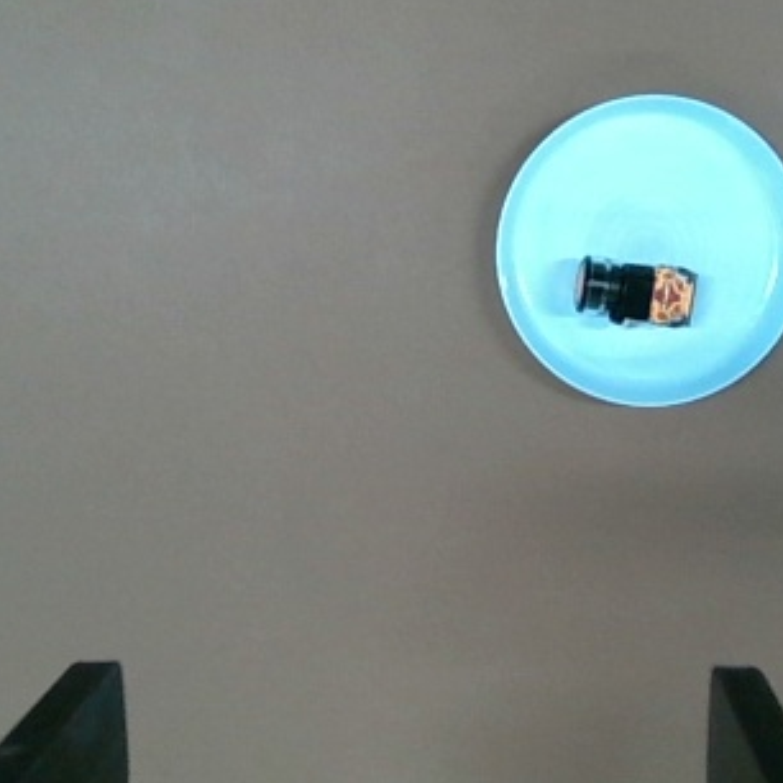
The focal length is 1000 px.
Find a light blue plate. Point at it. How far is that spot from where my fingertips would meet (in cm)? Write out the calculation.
Where the fingertips would meet: pixel (416, 721), depth ≈ 16.4 cm
Light blue plate: pixel (643, 180), depth ≈ 60.4 cm
Ahead = object depth − fingertip depth = 60.4 − 16.4 = 44.0 cm
Right of the fingertips ≈ 11.0 cm
Down from the fingertips ≈ -16.3 cm
Distance = √(ahead² + right² + down²) = √(44.0² + 11.0² + (-16.3)²) = 48.2 cm
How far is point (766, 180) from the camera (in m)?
0.596
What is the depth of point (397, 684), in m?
0.639
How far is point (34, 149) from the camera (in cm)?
60.7
